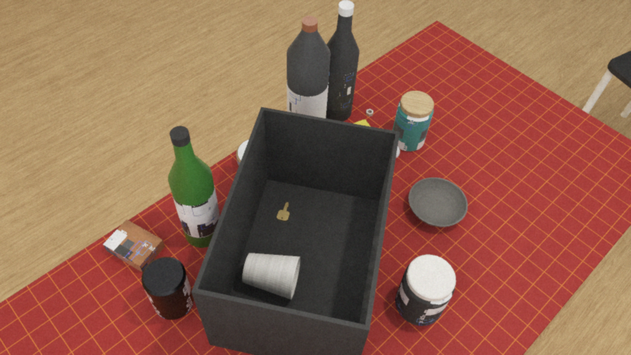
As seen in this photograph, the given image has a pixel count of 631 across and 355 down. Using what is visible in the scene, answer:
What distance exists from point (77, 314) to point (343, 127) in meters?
0.592

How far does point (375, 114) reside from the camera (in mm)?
1300

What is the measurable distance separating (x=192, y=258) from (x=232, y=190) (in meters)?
0.240

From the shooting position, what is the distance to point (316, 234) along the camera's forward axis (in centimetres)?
108.9

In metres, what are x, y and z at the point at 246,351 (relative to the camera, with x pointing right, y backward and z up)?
(-0.120, -0.938, -0.305)

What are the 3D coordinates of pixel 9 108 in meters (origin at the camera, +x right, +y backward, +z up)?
(-1.330, -2.333, 0.301)

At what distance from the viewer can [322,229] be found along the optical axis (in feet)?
3.599

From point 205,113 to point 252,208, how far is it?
1387 mm

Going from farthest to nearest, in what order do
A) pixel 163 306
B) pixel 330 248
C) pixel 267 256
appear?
pixel 330 248
pixel 267 256
pixel 163 306

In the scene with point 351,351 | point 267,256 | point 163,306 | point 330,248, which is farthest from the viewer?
point 330,248

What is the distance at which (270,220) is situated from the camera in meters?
1.106

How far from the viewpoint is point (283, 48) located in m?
2.637

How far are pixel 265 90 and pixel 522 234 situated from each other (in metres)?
1.584

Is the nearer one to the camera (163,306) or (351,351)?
(351,351)

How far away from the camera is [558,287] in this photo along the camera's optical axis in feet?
3.426

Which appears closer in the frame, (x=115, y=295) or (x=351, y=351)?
(x=351, y=351)

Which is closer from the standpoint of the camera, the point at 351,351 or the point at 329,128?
the point at 351,351

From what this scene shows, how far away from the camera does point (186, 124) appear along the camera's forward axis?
2317mm

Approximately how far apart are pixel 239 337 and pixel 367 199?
16.26 inches

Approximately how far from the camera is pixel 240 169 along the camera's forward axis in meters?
0.910

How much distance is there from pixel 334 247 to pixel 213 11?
81.29 inches

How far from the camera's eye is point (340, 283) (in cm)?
102.8

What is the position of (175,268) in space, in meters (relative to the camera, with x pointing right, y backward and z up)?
(-0.240, -0.915, -0.156)
